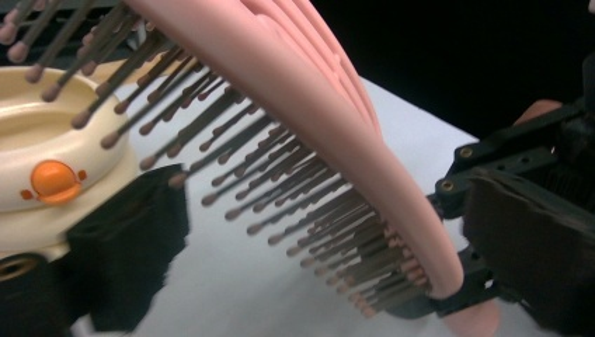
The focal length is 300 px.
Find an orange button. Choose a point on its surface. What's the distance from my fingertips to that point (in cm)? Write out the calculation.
Where the fingertips would meet: pixel (325, 186), depth ≈ 11.2 cm
Orange button: pixel (54, 180), depth ≈ 14.1 cm
Ahead = object depth - fingertip depth = 14.1 - 11.2 = 2.9 cm
Right of the fingertips ≈ -12.4 cm
Down from the fingertips ≈ -0.1 cm
Distance = √(ahead² + right² + down²) = √(2.9² + (-12.4)² + (-0.1)²) = 12.7 cm
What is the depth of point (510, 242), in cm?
7.6
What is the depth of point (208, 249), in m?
0.23
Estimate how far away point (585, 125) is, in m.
0.13
